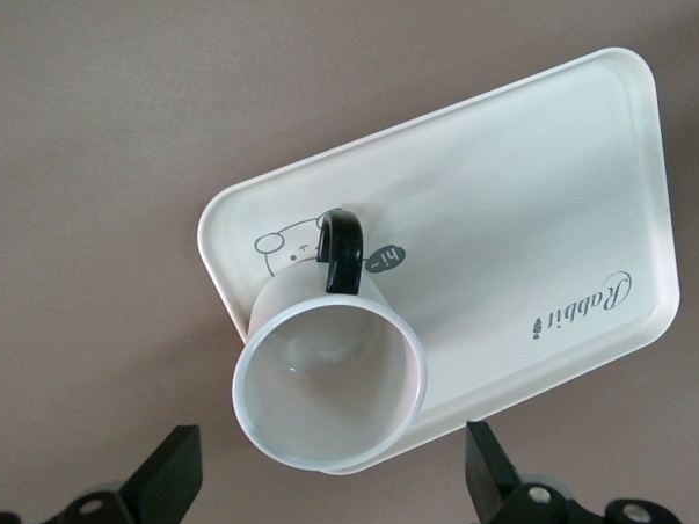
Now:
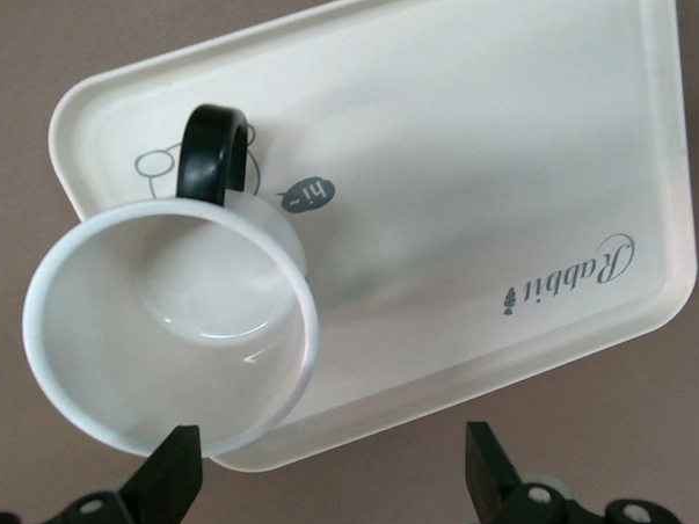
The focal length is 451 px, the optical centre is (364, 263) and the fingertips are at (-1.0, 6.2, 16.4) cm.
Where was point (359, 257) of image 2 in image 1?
[423, 303]
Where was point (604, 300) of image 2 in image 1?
[609, 323]
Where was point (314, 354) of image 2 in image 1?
[423, 387]
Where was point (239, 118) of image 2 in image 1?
[359, 224]
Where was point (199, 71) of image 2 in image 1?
[305, 173]
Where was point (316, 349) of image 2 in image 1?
[424, 384]
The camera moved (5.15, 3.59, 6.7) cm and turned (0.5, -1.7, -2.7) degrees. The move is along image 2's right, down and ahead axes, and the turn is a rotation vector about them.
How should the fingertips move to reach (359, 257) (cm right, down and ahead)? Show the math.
Match in image 1: (423, 303)
Lens distortion: small
Without the rotation = (423, 303) rotated by (-0.5, 1.7, 2.7) degrees = (435, 310)
Disparity in x = 435 - 359 = 76 px
Pixels from centre = 435 - 364 = 71 px
Depth = (focal length * move right - pixels from centre * move ahead) / disparity = (451 * 5.15 - 71 * 6.7) / 76 = (2322.65 - 475.7) / 76 = 1846.95 / 76 = 24.3 cm
Right of the camera = (x - centre x) * depth / focal length = (359 - 364) * 24.3 / 451 = -0.3 cm
Down from the camera = (y - centre y) * depth / focal length = (257 - 263) * 24.3 / 451 = -0.3 cm
From the fingertips = (right, down, depth) - fingertips = (-0.3, -0.3, 24.3) - (-1.0, 6.2, 16.4) = (0.7, -6.5, 7.9) cm
Would the fingertips close on that exact spot? no
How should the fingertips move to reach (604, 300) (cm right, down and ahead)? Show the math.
Match in image 1: (609, 323)
Lens distortion: small
Without the rotation = (609, 323) rotated by (-0.5, 1.7, 2.7) degrees = (624, 340)
Disparity in y = 340 - 300 = 40 px
Pixels from centre = 340 - 263 = 77 px
Depth = (focal length * move down - pixels from centre * move ahead) / disparity = (451 * 3.59 - 77 * 6.7) / 40 = (1619.09 - 515.9) / 40 = 1103.19 / 40 = 27.6 cm
Right of the camera ≈ 14.9 cm
Down from the camera ≈ 2.3 cm
From the fingertips = (right, down, depth) - fingertips = (14.9, 2.3, 27.6) - (-1.0, 6.2, 16.4) = (15.9, -3.9, 11.2) cm
Would the fingertips close on that exact spot? no
